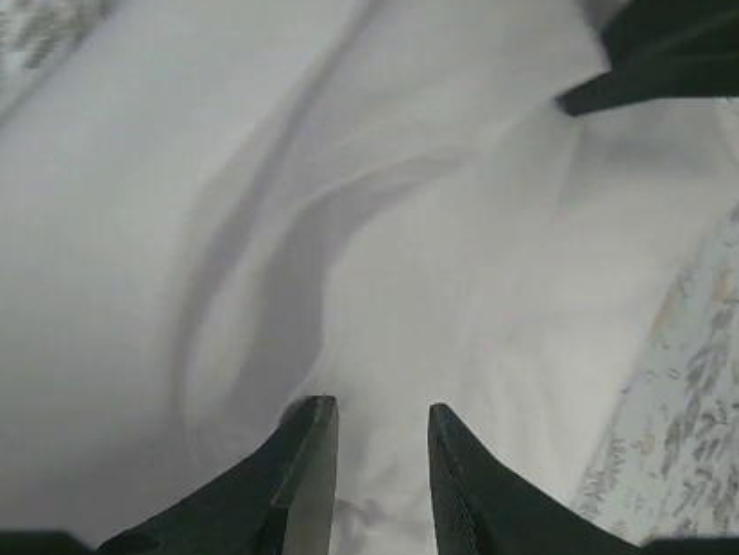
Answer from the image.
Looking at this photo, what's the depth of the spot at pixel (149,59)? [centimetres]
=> 14.0 cm.
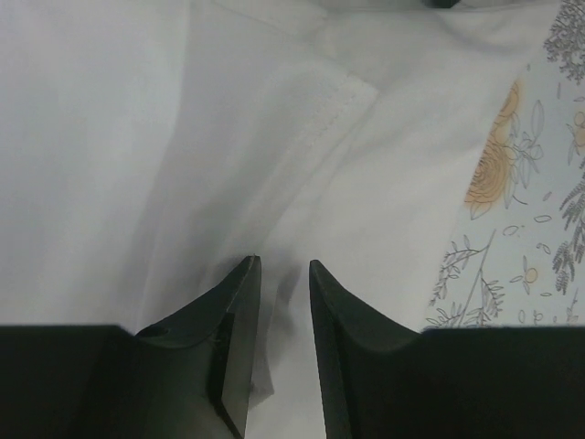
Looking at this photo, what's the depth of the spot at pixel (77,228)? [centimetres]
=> 14.1 cm.
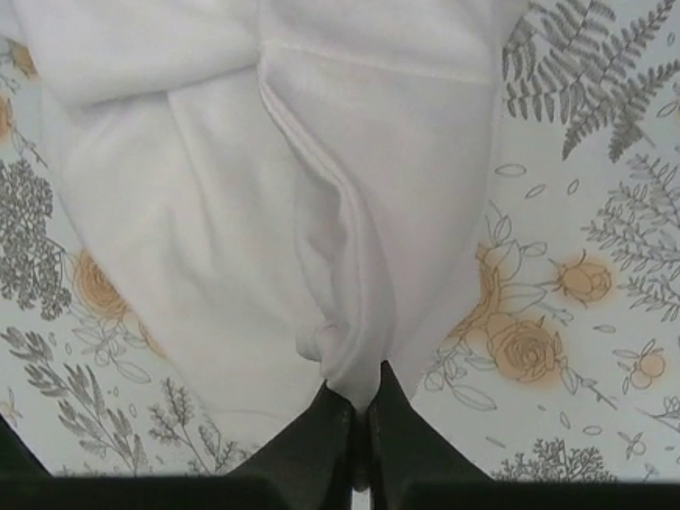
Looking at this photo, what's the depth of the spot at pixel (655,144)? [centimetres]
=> 23.9 cm.
